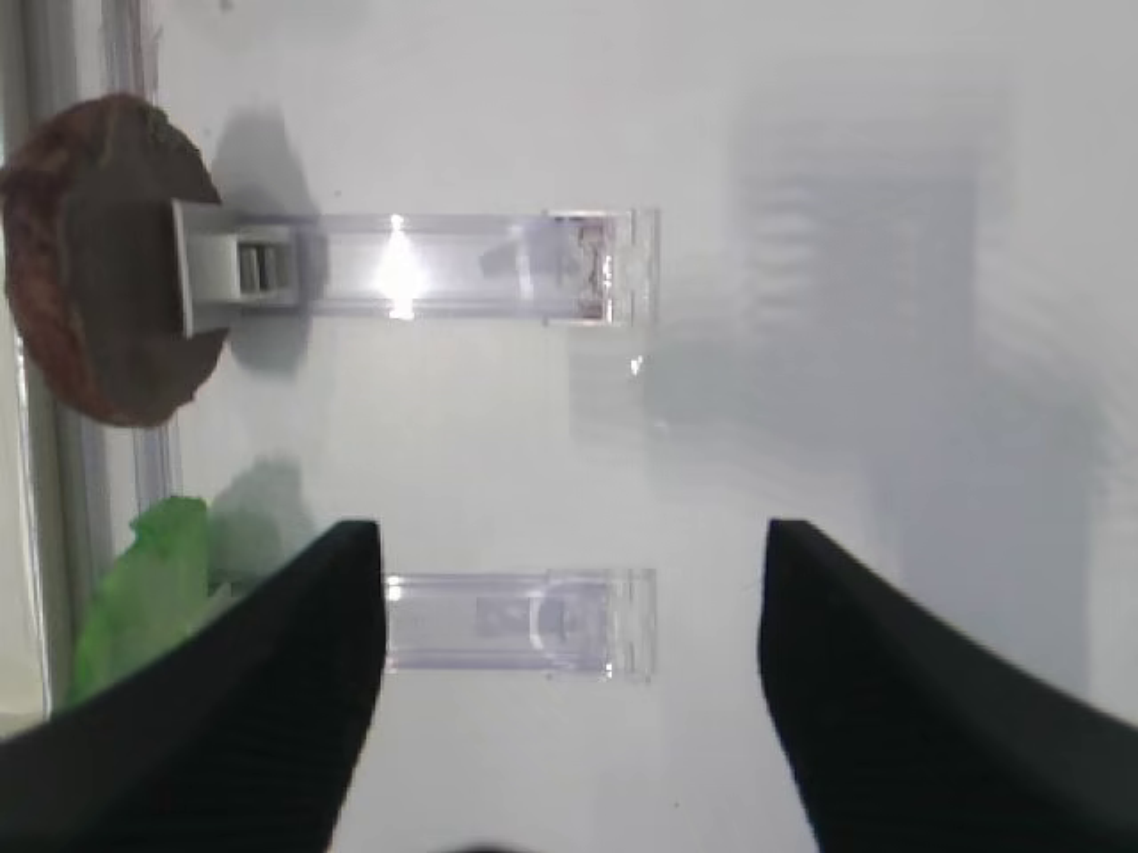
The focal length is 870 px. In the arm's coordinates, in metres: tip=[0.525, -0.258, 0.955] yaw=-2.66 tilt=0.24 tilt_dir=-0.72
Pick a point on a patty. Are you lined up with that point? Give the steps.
Patty: at (107, 260)
Spot straight below the gripper: (614, 397)
Gap right in the picture ≈ -0.122 m
Gap up in the picture ≈ 0.045 m
Picture right, in the arm's axes = (cos(yaw), sin(yaw)) = (cos(-2.66), sin(-2.66)) = (-0.886, -0.463)
Picture up, in the arm's axes = (-sin(yaw), cos(yaw)) = (0.463, -0.886)
Move = gap right * picture right + gap up * picture up = -0.122 * (-0.886, -0.463) + 0.045 * (0.463, -0.886) = (0.129, 0.017) m
Goal = tip + move = (0.525, -0.258) + (0.129, 0.017) = (0.654, -0.241) m
Length of the move = sqrt(0.129^2 + 0.017^2) = 0.130 m
Lined up (within 0.02 m)? 0.130 >= 0.02, so no
